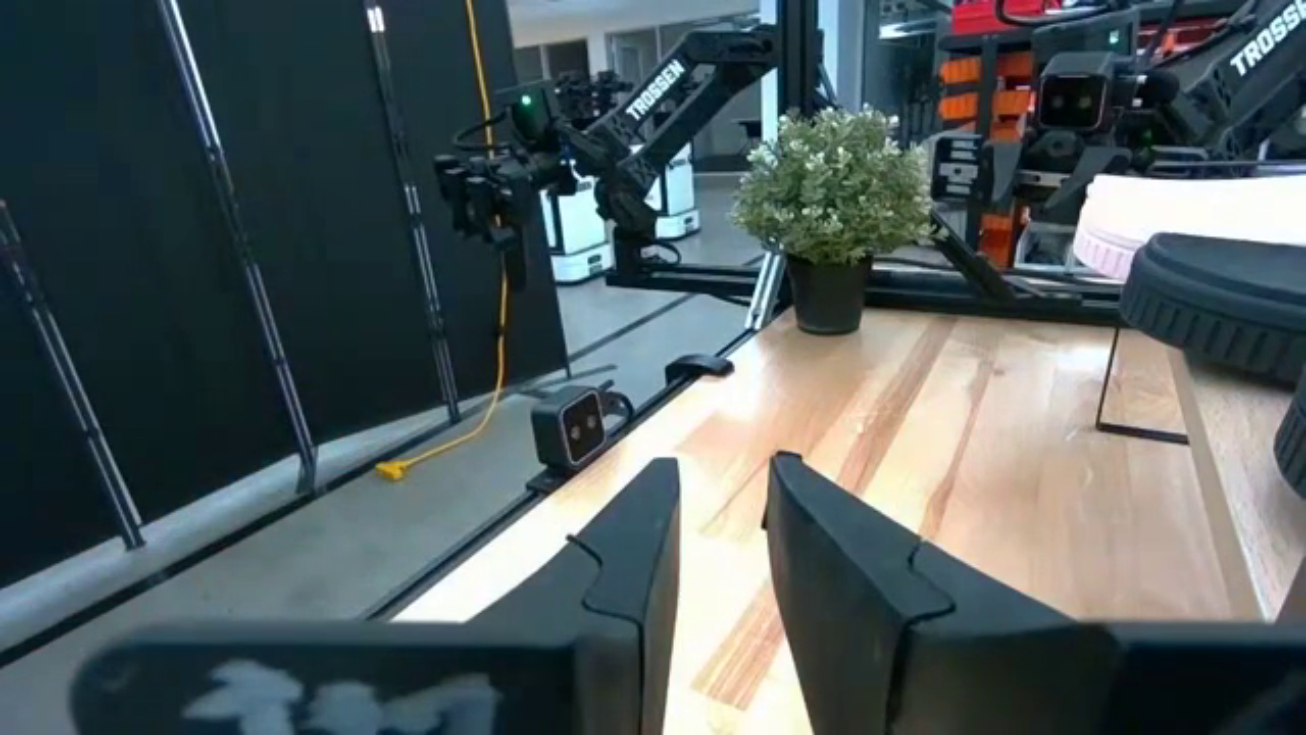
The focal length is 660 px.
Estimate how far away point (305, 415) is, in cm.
196.2
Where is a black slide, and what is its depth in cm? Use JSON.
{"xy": [1227, 297], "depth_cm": 19.1}
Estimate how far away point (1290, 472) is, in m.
0.146
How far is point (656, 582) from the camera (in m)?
0.066
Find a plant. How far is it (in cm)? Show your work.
Position in the image: (831, 194)
Opposite edges: (749, 155), (883, 252)
Span in the image = sqrt((883 - 749)^2 + (252 - 155)^2) = 165 px
Real span: about 15.9 cm
Distance = focal length * real span / span in the image = 660 * 15.9 / 165 = 63.6 cm
